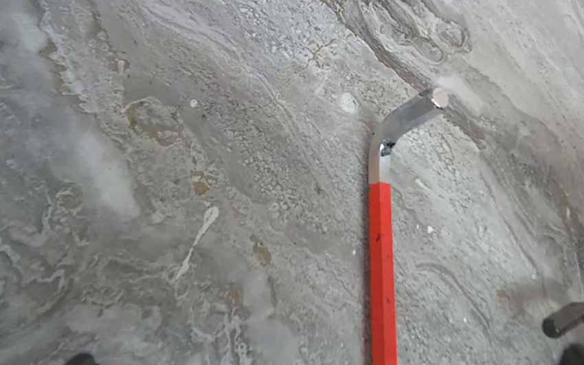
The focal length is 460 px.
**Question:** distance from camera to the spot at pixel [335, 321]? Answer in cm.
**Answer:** 19.9 cm

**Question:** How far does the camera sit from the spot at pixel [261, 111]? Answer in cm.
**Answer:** 20.7 cm

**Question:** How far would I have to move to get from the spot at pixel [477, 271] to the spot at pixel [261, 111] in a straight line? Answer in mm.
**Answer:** 133 mm

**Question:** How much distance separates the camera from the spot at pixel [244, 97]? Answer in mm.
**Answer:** 205 mm

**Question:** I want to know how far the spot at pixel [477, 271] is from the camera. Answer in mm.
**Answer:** 236 mm

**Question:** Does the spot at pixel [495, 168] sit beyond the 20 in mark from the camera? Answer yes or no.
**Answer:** no

